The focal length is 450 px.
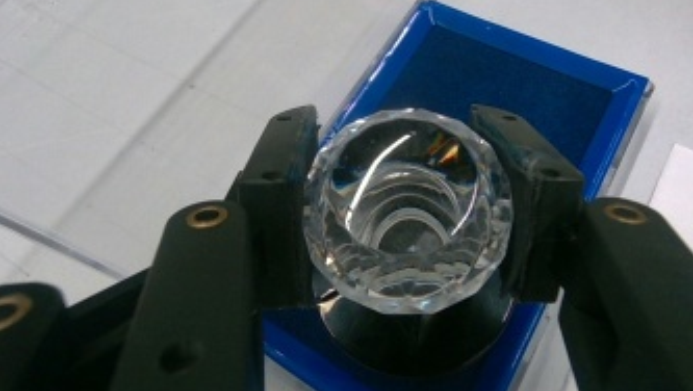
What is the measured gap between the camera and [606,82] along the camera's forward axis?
0.142 meters

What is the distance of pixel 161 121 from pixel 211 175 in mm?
35

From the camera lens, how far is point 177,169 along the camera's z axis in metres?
0.172

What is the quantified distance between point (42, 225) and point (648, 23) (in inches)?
9.48

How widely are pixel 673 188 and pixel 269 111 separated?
0.143 metres

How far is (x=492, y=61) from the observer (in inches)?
5.97

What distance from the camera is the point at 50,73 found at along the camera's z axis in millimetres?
202

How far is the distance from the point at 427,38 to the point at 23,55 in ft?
0.598

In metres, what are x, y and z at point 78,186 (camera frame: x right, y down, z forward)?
(-0.102, -0.004, 0.176)

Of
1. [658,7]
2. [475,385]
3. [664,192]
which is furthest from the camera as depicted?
[658,7]

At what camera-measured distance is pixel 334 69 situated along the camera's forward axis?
17.9cm

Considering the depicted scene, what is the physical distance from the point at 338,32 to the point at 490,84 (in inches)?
2.80

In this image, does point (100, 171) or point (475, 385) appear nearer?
point (475, 385)

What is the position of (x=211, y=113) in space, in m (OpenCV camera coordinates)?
(-0.053, -0.033, 0.180)

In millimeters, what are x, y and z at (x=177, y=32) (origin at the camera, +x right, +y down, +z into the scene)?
(-74, -72, 200)

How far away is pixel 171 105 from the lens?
18.5 cm

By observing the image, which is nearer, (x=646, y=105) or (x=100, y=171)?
(x=646, y=105)

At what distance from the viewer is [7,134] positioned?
192 mm

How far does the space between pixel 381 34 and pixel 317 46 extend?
2.7 cm

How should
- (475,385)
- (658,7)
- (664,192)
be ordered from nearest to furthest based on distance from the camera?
(475,385)
(664,192)
(658,7)

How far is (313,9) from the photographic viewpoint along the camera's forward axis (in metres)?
0.193

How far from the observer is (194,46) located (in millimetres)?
195

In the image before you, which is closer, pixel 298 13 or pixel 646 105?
pixel 646 105
